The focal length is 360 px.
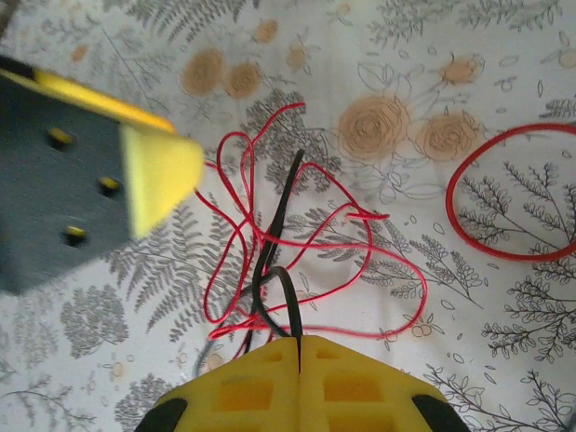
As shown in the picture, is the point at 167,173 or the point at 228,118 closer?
the point at 167,173

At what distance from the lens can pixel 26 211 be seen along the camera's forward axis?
0.315 ft

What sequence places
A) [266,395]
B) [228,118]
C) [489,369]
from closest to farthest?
[266,395]
[489,369]
[228,118]

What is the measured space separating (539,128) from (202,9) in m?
0.262

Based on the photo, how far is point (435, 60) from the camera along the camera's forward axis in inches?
7.85

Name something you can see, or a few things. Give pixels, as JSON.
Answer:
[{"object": "black cable", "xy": [284, 204]}]

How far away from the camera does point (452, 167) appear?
0.182 meters

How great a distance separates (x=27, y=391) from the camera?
280 mm

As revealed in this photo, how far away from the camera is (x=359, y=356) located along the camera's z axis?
79 millimetres

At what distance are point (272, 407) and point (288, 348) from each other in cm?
2.2

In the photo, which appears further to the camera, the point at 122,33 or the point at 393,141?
the point at 122,33

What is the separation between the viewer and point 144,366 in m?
0.237

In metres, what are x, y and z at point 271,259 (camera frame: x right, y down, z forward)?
(-0.010, 0.025, 0.213)

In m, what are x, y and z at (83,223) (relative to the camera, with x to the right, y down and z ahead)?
(-0.058, 0.002, 0.104)

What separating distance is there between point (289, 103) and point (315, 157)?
45mm

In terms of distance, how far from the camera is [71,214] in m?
0.102

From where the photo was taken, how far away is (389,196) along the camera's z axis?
19.3 cm

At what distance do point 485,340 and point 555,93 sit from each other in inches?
4.75
